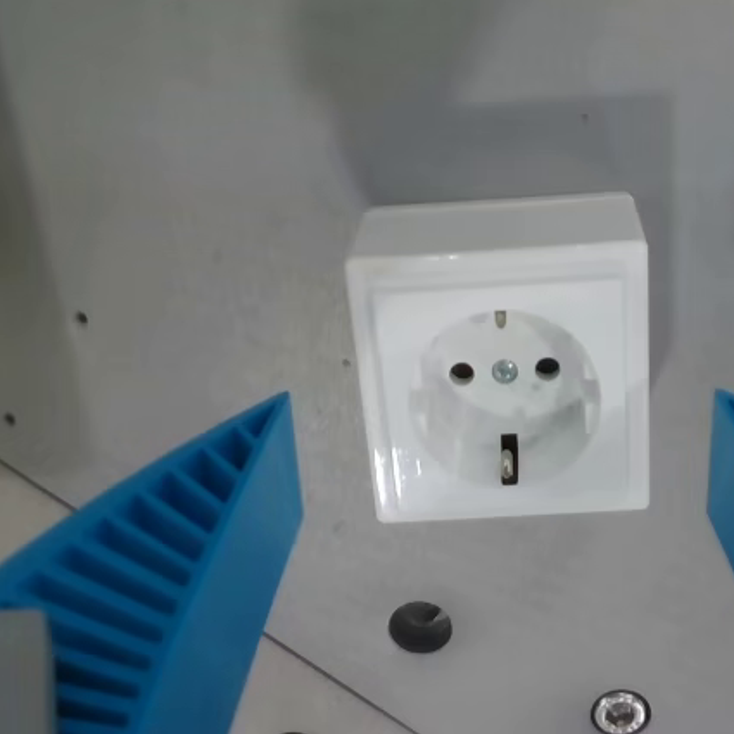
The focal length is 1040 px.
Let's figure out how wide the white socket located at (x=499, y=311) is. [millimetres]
roughly 59 millimetres
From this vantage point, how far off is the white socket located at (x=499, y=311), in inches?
roughly 8.3 inches
